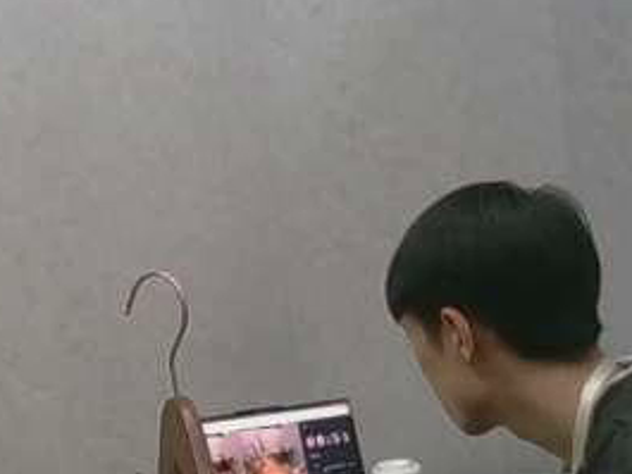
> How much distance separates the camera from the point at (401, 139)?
194.3 centimetres
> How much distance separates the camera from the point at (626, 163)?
186.6 centimetres
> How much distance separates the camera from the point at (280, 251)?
184.3 centimetres
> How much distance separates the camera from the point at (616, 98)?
188.1 centimetres
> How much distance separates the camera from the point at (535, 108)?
203.1 centimetres
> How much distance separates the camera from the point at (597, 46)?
193.0 centimetres
